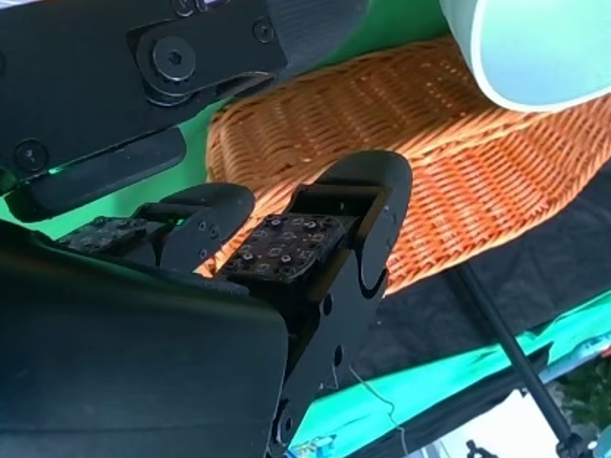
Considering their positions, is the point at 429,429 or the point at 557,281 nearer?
the point at 557,281

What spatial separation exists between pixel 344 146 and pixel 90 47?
0.601 feet

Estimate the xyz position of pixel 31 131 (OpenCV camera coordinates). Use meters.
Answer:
(-0.044, -0.016, 0.090)

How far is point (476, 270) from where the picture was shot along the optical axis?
950 mm

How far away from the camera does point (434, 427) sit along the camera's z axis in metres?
1.26

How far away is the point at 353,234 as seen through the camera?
5.81 inches

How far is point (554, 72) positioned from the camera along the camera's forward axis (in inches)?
10.71

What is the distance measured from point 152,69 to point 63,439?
0.201ft

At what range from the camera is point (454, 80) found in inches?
11.89

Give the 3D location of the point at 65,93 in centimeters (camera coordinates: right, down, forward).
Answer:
(-4.0, -2.3, 9.3)

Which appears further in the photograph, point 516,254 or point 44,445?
point 516,254

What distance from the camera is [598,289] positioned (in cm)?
95.9

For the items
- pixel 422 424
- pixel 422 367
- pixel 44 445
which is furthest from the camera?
pixel 422 424

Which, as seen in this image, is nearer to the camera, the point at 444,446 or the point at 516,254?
the point at 516,254

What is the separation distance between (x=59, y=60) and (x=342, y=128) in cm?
19.8

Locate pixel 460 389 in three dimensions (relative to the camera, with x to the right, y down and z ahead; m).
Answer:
(0.294, 0.303, 1.115)

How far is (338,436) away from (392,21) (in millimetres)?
781

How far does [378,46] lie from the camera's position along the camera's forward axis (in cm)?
31.3

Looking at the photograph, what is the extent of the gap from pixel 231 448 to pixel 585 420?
469.3 centimetres

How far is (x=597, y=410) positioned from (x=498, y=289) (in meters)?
3.67

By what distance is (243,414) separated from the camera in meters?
0.10

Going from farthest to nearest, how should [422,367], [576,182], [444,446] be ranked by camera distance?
[444,446] → [422,367] → [576,182]

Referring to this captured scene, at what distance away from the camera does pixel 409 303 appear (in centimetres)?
91.6
